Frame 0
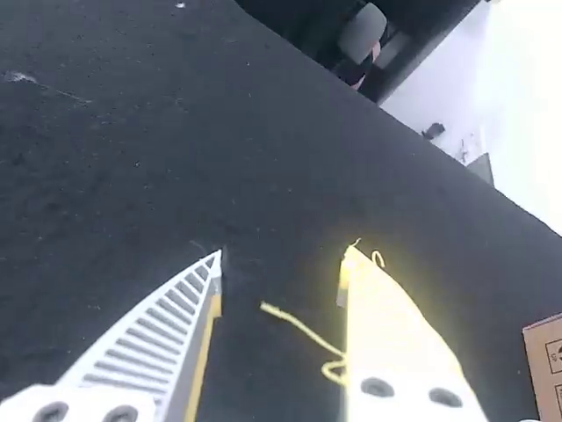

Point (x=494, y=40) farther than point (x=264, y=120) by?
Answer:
Roughly 101.4 centimeters
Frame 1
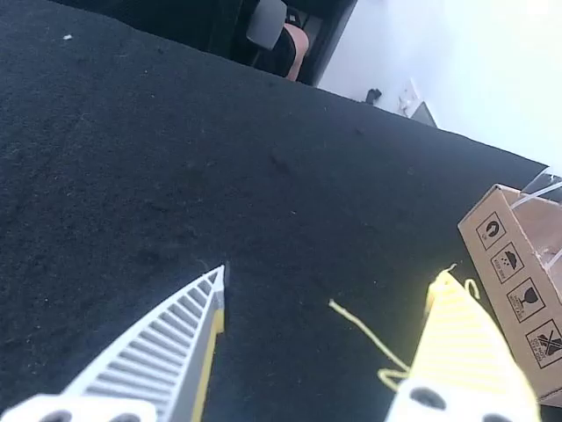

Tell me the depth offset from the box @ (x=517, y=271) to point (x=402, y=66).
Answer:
Roughly 119.9 centimeters
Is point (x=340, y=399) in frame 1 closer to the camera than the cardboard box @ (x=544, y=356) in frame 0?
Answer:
Yes
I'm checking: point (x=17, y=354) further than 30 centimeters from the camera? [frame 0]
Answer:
No
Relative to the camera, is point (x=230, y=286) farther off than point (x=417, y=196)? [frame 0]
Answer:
No
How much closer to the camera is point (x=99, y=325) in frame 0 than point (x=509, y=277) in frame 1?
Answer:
10.7 centimeters
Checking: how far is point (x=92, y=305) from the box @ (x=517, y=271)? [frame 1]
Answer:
Roughly 28.1 centimeters
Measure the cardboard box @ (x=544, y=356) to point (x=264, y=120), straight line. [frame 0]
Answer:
Roughly 28.9 centimeters
